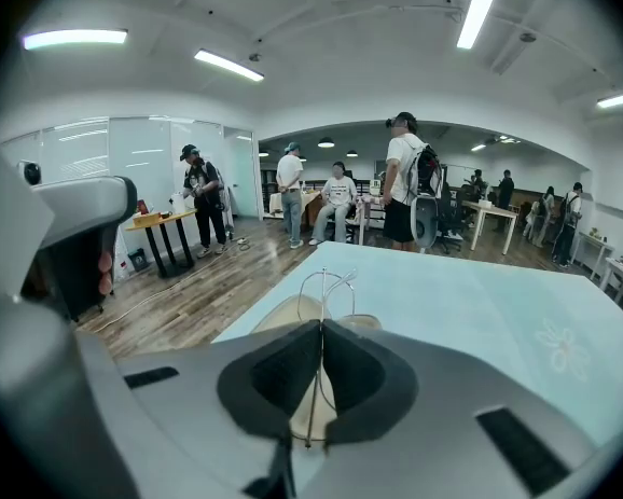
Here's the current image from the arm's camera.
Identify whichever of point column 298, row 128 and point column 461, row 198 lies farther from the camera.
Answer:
point column 298, row 128
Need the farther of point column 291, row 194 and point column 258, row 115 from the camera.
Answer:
point column 258, row 115
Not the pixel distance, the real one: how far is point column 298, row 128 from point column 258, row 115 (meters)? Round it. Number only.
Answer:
1.3
